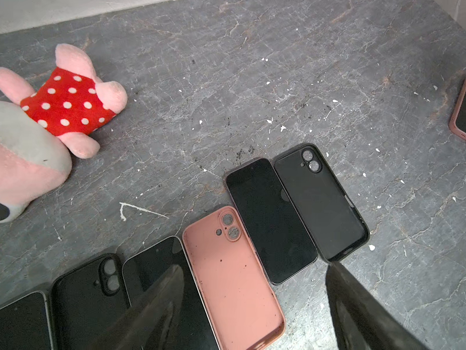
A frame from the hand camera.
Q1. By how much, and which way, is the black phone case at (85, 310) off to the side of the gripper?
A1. Left by 188 millimeters

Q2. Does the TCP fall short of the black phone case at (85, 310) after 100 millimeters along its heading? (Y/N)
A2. N

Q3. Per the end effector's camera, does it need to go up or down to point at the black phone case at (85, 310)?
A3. Down

